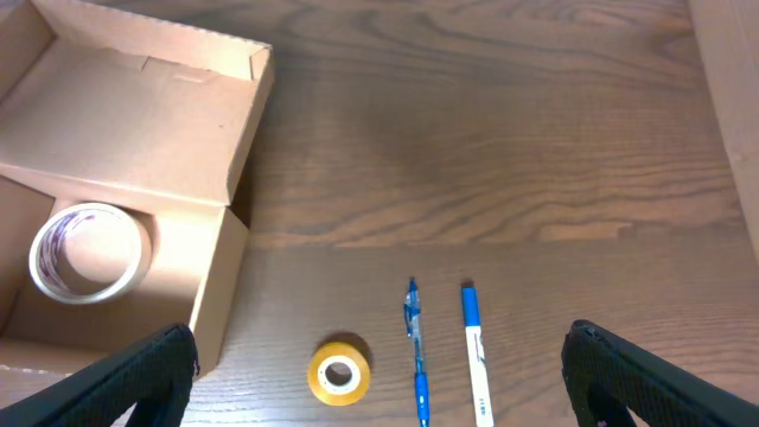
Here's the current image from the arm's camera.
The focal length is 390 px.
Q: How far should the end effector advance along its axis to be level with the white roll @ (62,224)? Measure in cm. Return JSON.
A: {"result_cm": 23.4}
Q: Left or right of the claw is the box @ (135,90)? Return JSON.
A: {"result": "left"}
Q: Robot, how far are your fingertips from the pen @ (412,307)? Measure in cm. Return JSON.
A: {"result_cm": 29.9}
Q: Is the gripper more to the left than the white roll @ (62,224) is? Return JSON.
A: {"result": false}
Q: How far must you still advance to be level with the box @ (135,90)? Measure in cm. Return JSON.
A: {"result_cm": 26.4}
